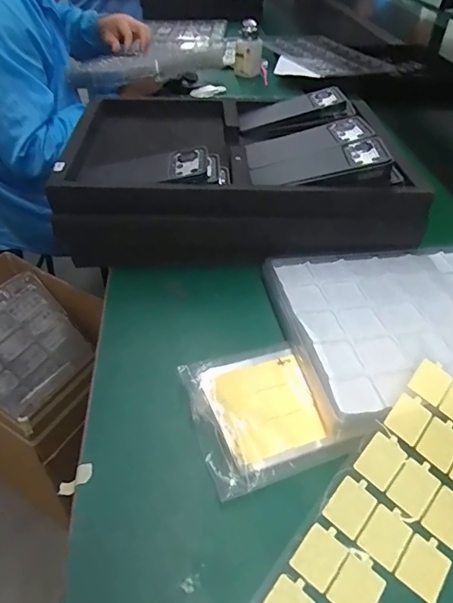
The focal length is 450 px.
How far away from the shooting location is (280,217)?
512mm

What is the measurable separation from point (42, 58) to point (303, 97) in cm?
48.0

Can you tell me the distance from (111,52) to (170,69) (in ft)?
1.01

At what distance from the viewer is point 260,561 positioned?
0.32 m

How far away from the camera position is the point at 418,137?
1.18 meters

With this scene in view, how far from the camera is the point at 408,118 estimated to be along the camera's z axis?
1.15m

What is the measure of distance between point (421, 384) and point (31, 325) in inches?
31.66

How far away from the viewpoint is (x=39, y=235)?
1112 mm

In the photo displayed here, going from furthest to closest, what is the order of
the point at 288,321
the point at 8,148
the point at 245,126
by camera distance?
the point at 8,148, the point at 245,126, the point at 288,321

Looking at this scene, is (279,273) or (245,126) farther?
(245,126)

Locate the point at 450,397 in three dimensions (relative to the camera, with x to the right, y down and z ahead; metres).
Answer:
(0.184, 0.079, 0.381)

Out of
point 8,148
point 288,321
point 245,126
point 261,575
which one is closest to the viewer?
point 261,575

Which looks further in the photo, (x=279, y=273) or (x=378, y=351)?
(x=279, y=273)

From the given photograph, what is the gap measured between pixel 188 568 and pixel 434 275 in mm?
401

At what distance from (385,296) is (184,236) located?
0.763ft

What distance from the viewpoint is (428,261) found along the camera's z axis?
0.55 m

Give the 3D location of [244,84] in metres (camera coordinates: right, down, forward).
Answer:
(0.045, -0.533, 1.078)

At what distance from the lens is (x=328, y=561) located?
32.0 cm

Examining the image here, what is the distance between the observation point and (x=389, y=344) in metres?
0.43

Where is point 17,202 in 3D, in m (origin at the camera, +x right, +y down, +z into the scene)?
(-0.496, -0.236, 1.032)

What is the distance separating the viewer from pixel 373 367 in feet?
1.35

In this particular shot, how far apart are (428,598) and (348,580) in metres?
0.05

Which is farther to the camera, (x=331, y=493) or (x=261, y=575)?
(x=331, y=493)
